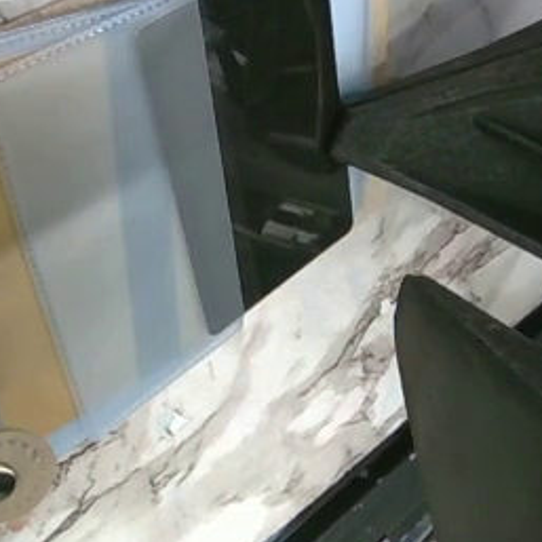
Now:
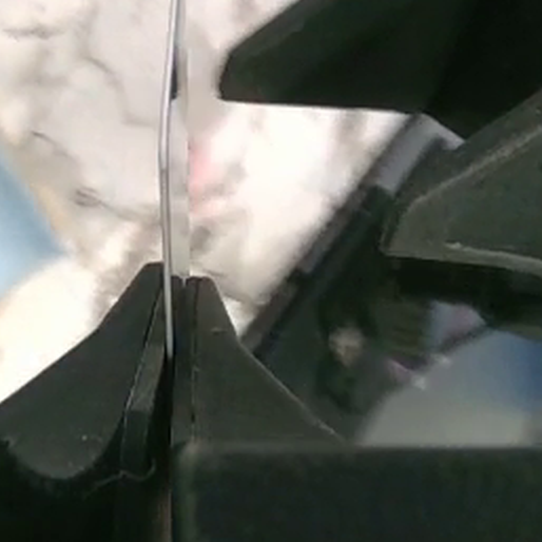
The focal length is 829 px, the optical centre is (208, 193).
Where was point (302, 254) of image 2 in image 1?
out of view
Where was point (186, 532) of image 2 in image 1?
on the gripper
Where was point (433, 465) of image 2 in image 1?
on the gripper
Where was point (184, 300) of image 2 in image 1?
on the gripper
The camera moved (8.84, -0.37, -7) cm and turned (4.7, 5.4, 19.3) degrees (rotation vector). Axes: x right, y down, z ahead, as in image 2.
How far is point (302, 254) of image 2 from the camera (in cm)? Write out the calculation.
Match in image 1: out of view, so can't triangulate
Depth ≈ 48.3 cm
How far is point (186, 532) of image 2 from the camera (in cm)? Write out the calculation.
Match in image 1: it moves with the camera, so can't triangulate
Depth ≈ 3.1 cm
